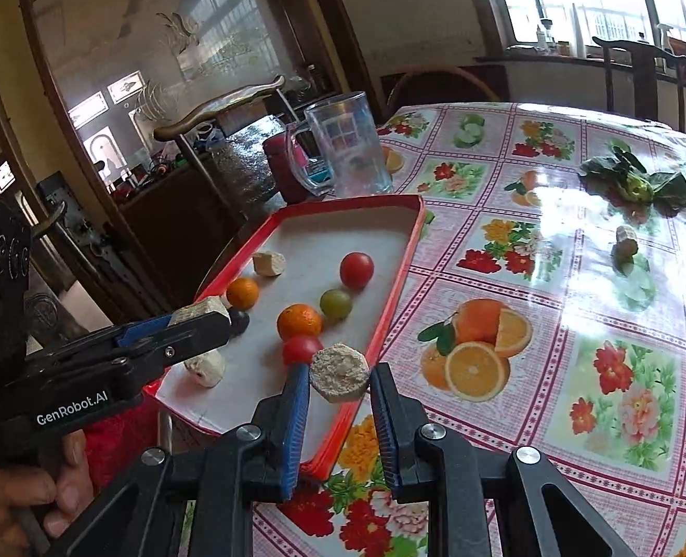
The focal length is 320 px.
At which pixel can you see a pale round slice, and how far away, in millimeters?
(339,369), 117 millimeters

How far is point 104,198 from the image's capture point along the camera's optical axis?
905mm

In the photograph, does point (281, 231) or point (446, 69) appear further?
point (446, 69)

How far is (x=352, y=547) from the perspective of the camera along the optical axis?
0.131 meters

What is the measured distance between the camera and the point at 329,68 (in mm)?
1434

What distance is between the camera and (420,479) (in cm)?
6.5

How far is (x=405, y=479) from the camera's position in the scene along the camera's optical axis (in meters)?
0.065

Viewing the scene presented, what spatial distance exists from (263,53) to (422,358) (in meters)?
1.690

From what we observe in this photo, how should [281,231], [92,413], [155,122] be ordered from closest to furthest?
[92,413], [281,231], [155,122]

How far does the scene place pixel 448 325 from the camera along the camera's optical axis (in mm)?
235

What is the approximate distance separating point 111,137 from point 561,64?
6.821 ft

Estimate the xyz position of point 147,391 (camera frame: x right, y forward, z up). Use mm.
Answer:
(-172, 231, -98)

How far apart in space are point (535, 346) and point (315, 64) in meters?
1.745

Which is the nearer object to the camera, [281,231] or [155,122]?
[281,231]

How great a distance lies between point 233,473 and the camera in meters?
0.061

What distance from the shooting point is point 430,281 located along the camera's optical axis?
0.277 m

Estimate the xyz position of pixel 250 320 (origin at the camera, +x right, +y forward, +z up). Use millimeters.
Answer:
(-92, 309, -42)

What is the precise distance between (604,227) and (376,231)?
0.260 m
